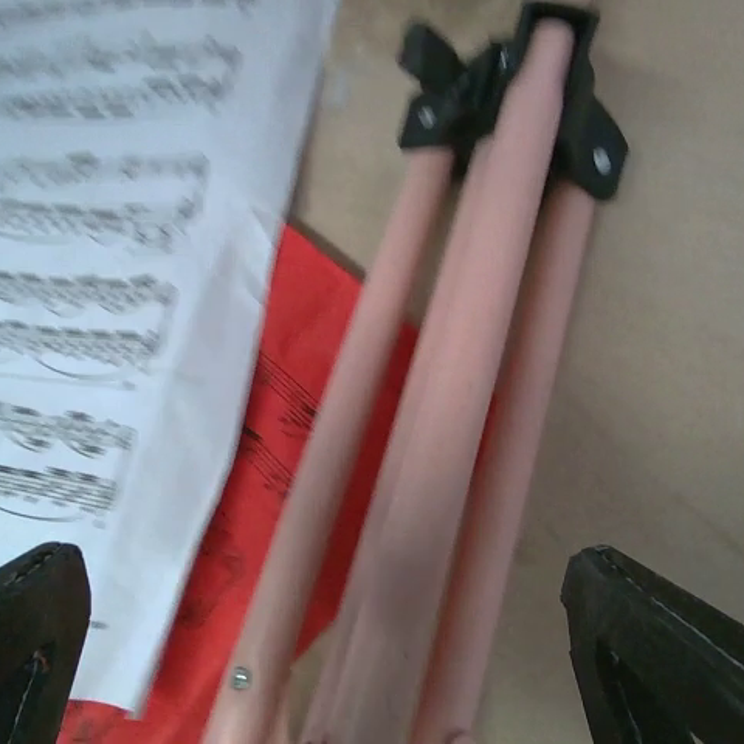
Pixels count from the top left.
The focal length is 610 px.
The gripper is lined up with the pink pole at pixel x=244, y=716 once it moves 18 millimetres left and 57 millimetres down.
The gap between the jaw tips and the paper at pixel x=61, y=174 is about 188 millimetres.
Depth-wise, along the approach, the pink pole at pixel x=244, y=716 lies in front of the fingers by 15 millimetres.
